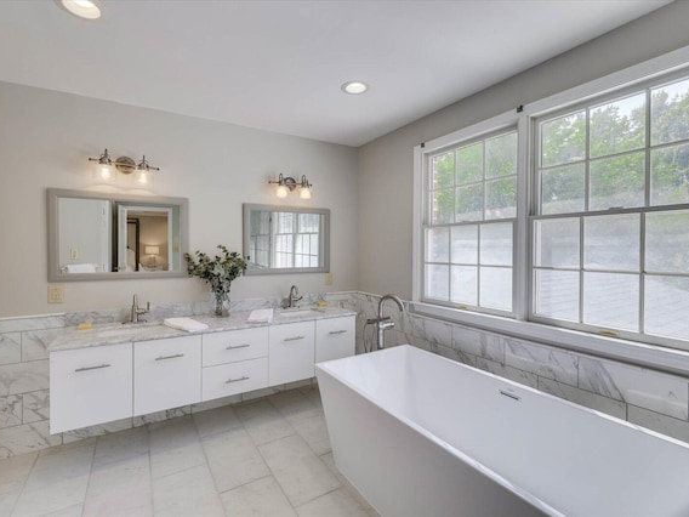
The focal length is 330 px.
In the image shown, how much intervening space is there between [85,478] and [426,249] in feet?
9.71

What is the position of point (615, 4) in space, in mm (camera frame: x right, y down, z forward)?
(1283, -1204, 1611)

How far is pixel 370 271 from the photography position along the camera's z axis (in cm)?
364

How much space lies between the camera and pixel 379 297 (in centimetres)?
350

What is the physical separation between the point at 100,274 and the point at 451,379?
8.85 feet

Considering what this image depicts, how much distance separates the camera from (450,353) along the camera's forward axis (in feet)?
8.86

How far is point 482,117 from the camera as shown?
98.3 inches

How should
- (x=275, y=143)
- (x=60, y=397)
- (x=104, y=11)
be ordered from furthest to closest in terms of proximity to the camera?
1. (x=275, y=143)
2. (x=60, y=397)
3. (x=104, y=11)

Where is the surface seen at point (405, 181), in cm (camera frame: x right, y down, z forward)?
(58, -73, 320)

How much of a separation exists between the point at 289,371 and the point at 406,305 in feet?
3.96

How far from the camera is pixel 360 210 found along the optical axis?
3.79 meters

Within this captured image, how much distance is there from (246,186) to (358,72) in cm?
151

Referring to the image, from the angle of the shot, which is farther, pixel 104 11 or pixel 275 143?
pixel 275 143

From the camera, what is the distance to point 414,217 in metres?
3.08

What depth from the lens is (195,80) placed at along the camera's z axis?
7.46ft

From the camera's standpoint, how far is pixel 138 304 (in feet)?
8.77

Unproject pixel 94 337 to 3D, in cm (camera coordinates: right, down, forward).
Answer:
(-167, 53, 220)

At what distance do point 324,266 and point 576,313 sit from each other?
228 cm

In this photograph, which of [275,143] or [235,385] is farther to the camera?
[275,143]

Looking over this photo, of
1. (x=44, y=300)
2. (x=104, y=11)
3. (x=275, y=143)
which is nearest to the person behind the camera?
(x=104, y=11)

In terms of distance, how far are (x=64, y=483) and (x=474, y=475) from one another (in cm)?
243

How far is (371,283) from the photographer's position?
3.62 metres

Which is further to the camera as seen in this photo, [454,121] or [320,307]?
[320,307]
